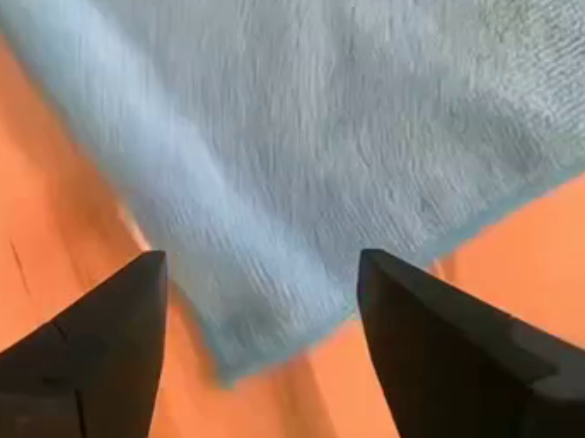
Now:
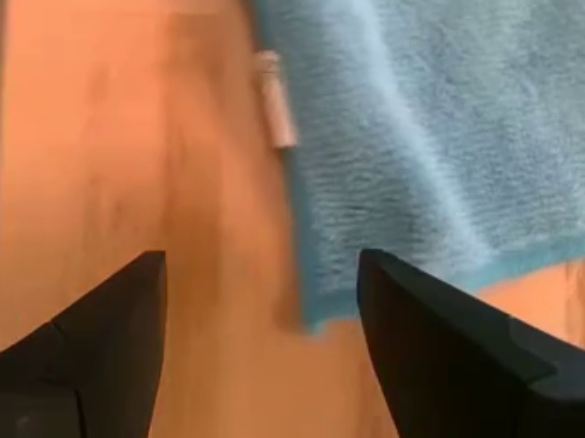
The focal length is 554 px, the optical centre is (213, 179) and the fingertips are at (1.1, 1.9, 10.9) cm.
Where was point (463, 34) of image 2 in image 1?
[276, 123]
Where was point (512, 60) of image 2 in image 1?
[324, 127]
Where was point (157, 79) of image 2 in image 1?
[56, 236]
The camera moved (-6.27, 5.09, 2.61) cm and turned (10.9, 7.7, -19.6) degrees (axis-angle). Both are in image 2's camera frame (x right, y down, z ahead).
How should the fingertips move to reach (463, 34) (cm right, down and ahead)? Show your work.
In image 1: (276, 123)
Lens distortion: small
With the camera's turn undone = (276, 123) rotated by (-10.9, -7.7, 19.6) degrees = (200, 238)
Disparity in x = 200 - 463 = -263 px
Pixels from centre = 200 - 213 = -13 px
Depth = (focal length · move right - pixels from centre · move ahead) / disparity = (554 · (-6.27) - (-13) · 2.61) / (-263) = (-3473.58 - (-33.93)) / (-263) = -3439.65 / (-263) = 13.1 cm
Right of the camera = (x - centre x) · depth / focal length = (463 - 213) · 13.1 / 554 = 5.9 cm
Down from the camera = (y - centre y) · depth / focal length = (34 - 179) · 13.1 / 554 = -3.4 cm
Offset = (right, down, depth) - fingertips = (5.9, -3.4, 13.1) - (1.1, 1.9, 10.9) = (4.8, -5.3, 2.2) cm
Is that point where the fingertips would close? no
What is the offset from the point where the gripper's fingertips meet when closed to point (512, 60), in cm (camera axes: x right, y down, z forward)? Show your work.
In image 1: (324, 127)
Lens distortion: small
With the camera's turn undone = (324, 127) rotated by (-10.9, -7.7, 19.6) degrees = (243, 258)
Disparity in x = 243 - 512 = -269 px
Pixels from centre = 243 - 213 = 30 px
Depth = (focal length · move right - pixels from centre · move ahead) / disparity = (554 · (-6.27) - 30 · 2.61) / (-269) = (-3473.58 - 78.3) / (-269) = -3551.88 / (-269) = 13.2 cm
Right of the camera = (x - centre x) · depth / focal length = (512 - 213) · 13.2 / 554 = 7.1 cm
Down from the camera = (y - centre y) · depth / focal length = (60 - 179) · 13.2 / 554 = -2.8 cm
Offset = (right, down, depth) - fingertips = (7.1, -2.8, 13.2) - (1.1, 1.9, 10.9) = (6.0, -4.7, 2.3) cm
Is that point where the fingertips would close? no
